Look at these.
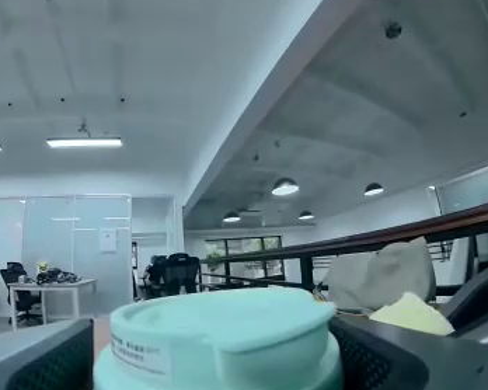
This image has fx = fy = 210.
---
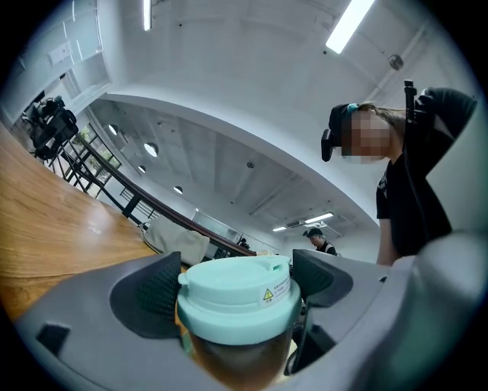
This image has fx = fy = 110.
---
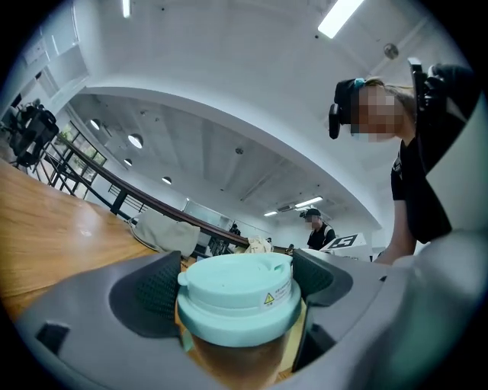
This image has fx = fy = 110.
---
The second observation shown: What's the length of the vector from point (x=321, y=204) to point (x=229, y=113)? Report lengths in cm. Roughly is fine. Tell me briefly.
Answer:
The estimated distance from point (x=229, y=113) to point (x=321, y=204) is 386cm.
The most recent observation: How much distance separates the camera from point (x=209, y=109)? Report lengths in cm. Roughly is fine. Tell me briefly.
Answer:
Point (x=209, y=109) is at a depth of 116cm.
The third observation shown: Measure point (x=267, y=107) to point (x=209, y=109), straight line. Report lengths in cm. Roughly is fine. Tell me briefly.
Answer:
A straight line from point (x=267, y=107) to point (x=209, y=109) would be 92cm long.
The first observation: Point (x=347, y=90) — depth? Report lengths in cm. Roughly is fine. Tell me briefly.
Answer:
The camera is separated from point (x=347, y=90) by 354cm.
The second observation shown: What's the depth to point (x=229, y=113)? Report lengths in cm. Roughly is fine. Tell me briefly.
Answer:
Seen from the camera, point (x=229, y=113) lies at a depth of 139cm.
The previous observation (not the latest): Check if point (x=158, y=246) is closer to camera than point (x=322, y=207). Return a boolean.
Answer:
true
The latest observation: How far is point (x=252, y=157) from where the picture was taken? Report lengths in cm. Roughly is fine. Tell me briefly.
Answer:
The camera sees point (x=252, y=157) at a depth of 365cm.
